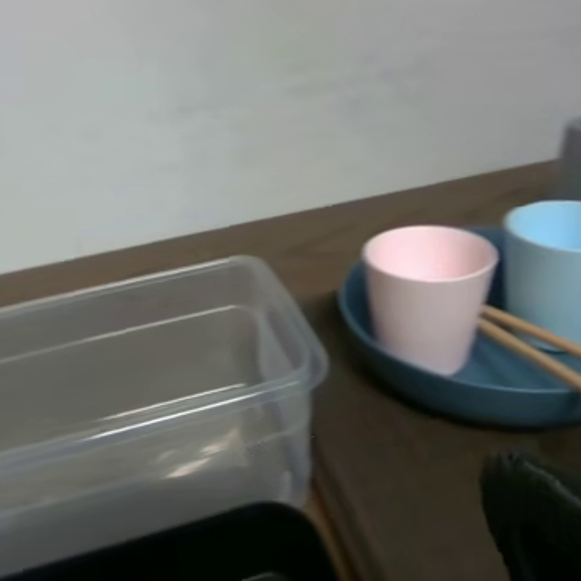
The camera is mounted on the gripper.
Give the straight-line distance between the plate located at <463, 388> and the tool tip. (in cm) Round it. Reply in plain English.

Distance from the fingertips to the plate located at <463, 388>: 23 centimeters.

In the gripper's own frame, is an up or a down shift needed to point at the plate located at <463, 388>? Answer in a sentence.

It's down.

